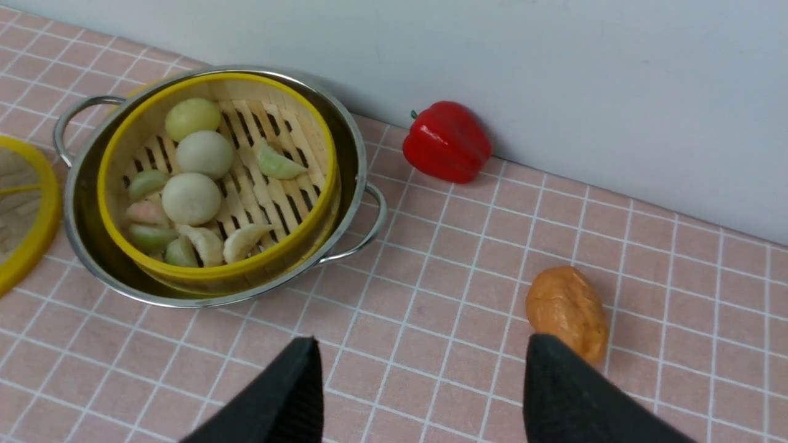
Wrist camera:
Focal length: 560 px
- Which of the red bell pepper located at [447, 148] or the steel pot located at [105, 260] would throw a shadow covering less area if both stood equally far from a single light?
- The red bell pepper
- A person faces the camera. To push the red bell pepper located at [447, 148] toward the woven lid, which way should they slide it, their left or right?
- Right
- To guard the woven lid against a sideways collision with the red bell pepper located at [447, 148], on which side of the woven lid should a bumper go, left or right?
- Right
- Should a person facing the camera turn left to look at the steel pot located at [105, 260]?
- No
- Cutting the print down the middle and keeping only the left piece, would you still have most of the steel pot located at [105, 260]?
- Yes
